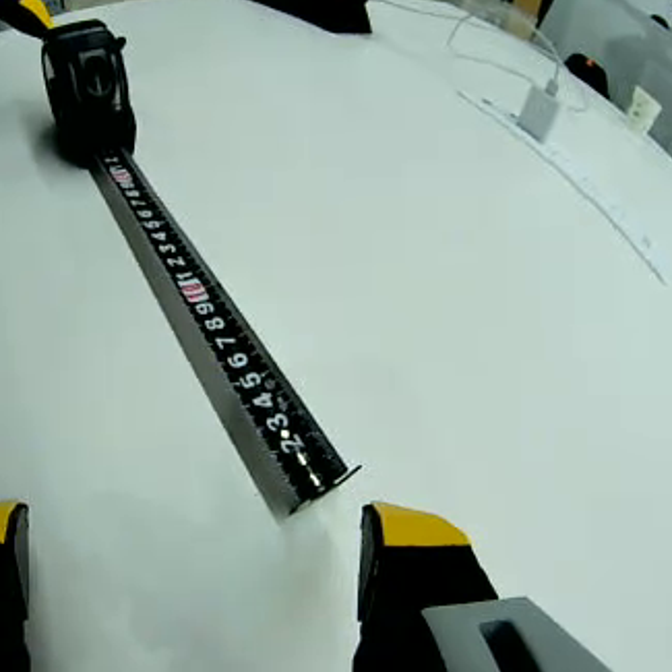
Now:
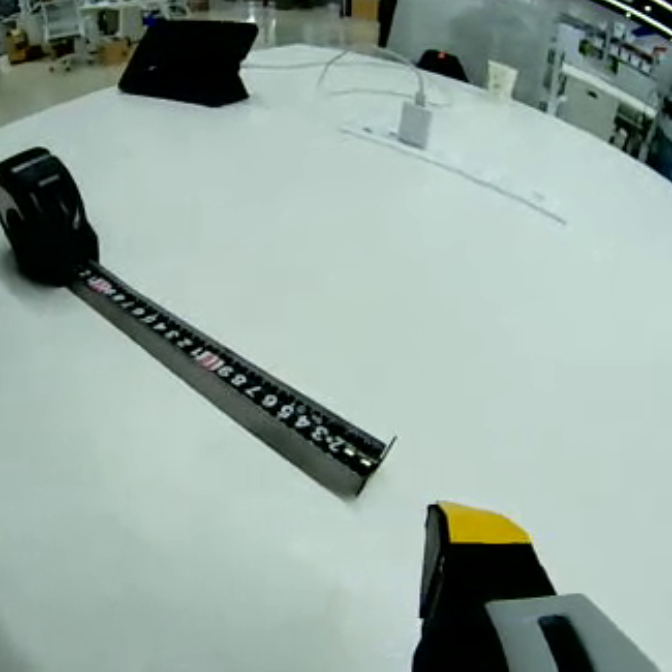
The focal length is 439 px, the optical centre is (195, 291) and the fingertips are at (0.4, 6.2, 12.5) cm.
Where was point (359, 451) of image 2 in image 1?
[312, 464]
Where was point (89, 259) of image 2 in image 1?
[122, 147]
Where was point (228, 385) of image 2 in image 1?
[199, 327]
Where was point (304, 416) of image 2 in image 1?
[269, 394]
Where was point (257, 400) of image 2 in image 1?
[223, 354]
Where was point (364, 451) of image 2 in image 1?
[319, 467]
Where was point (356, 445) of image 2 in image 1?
[313, 455]
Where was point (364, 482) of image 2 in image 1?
[302, 504]
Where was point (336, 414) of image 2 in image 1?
[305, 406]
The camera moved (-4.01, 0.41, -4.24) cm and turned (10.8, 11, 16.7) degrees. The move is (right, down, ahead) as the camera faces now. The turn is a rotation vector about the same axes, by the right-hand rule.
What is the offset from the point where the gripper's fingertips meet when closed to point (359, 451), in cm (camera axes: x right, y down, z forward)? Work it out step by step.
In image 1: (312, 464)
Lens distortion: too large to triangulate
Depth by eye ≈ 18.0 cm
Right of the camera ≈ 7.5 cm
Down from the camera ≈ 7.3 cm
From the fingertips = (right, down, depth) - fingertips = (7.5, 7.3, 18.0) - (0.4, 6.2, 12.5) = (7.1, 1.1, 5.5) cm
If I closed now, would that point be between the fingertips? no
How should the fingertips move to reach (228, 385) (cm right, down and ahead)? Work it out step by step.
In image 1: (199, 327)
Lens distortion: small
Without the rotation = (199, 327) rotated by (-10.8, -11, -16.7) degrees = (137, 423)
Parallax in x = 137 - 228 = -91 px
Pixels from centre = 137 - 195 = -58 px
Depth = (focal length × move right - pixels from centre × move ahead) / parallax = (439 × (-4.01) - (-58) × (-4.24)) / (-91) = (-1760.39 - 245.92) / (-91) = -2006.31 / (-91) = 22.0 cm
Right of the camera = (x - centre x) × depth / focal length = (228 - 195) × 22.0 / 439 = 1.7 cm
Down from the camera = (y - centre y) × depth / focal length = (385 - 291) × 22.0 / 439 = 4.7 cm
From the fingertips = (right, down, depth) - fingertips = (1.7, 4.7, 22.0) - (0.4, 6.2, 12.5) = (1.3, -1.5, 9.5) cm
If I closed now, would that point be between the fingertips? no
